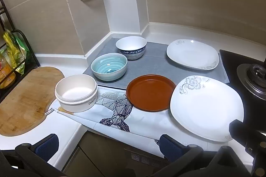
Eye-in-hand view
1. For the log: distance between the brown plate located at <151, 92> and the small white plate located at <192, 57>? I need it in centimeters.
The distance is about 25.2 cm.
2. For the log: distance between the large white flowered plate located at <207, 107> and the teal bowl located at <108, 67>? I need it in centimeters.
The distance is about 36.1 cm.
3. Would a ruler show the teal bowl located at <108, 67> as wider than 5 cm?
Yep.
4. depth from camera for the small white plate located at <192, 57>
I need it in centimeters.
51.9 cm or so.
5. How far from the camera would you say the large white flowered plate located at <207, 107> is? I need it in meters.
0.361 m or so.
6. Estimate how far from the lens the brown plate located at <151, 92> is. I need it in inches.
17.4 in from the camera.
